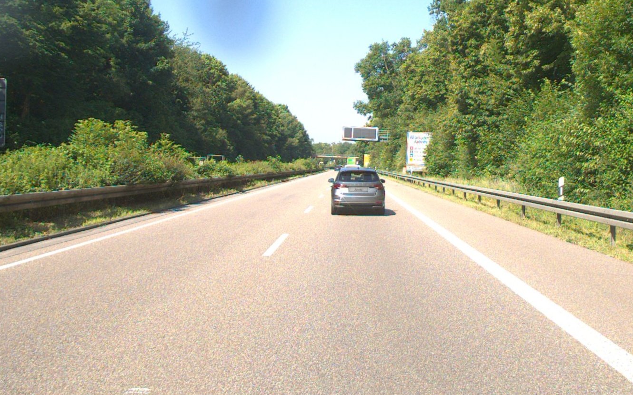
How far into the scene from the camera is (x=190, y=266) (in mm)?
11992

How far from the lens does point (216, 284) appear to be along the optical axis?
10.1m

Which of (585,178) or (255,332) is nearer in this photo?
(255,332)

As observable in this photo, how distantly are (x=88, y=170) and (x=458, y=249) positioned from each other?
1070cm

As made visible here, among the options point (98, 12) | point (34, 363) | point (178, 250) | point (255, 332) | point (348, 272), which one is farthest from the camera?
point (98, 12)

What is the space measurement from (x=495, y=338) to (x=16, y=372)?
13.1 feet

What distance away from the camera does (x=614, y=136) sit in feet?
70.2

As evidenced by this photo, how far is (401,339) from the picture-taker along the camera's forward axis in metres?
6.91

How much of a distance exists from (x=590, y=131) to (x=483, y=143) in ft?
68.0

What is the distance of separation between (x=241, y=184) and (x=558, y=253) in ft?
119

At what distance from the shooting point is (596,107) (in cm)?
2509

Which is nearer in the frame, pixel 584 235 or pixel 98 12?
pixel 584 235

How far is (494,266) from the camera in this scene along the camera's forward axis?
12.0 m

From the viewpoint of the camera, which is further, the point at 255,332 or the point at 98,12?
the point at 98,12

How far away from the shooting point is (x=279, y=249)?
1435cm

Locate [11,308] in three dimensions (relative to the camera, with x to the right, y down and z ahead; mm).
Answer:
(-3208, 1109, 8424)

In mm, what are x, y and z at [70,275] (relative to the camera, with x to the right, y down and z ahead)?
(-3368, 1018, 10884)

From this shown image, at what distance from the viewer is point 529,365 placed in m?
5.95

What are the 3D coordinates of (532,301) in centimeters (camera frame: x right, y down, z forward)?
(254, 117, 895)

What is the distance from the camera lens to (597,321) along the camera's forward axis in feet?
25.6

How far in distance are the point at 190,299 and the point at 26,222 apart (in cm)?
901

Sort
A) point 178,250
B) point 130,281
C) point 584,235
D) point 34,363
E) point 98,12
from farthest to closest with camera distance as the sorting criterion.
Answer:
point 98,12 → point 584,235 → point 178,250 → point 130,281 → point 34,363

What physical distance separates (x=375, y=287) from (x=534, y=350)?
3546 millimetres
